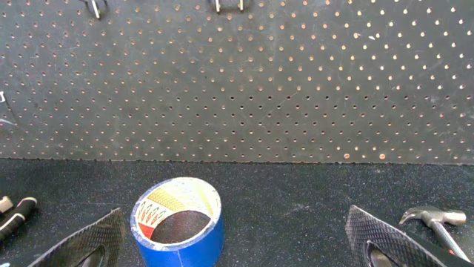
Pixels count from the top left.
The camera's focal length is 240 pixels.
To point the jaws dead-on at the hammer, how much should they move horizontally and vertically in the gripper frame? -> Right: 21.5 cm; down: 13.0 cm.
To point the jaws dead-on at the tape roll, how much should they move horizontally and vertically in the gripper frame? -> Left: 7.2 cm; down: 15.2 cm.
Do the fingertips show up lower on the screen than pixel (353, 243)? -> No.
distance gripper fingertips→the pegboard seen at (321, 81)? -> 26.5 cm.
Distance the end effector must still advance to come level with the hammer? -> 12.4 cm.
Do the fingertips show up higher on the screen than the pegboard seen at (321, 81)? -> No.
